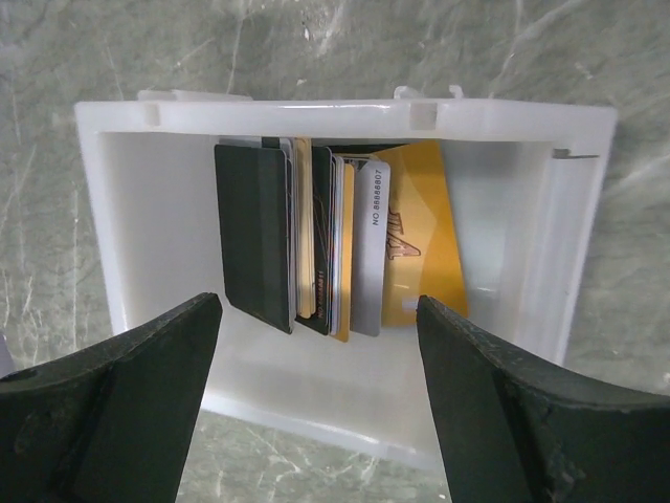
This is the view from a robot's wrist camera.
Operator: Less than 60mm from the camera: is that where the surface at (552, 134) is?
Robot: No.
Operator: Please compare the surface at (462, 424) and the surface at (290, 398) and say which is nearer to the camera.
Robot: The surface at (462, 424).
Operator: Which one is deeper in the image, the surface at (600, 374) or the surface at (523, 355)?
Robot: The surface at (600, 374).
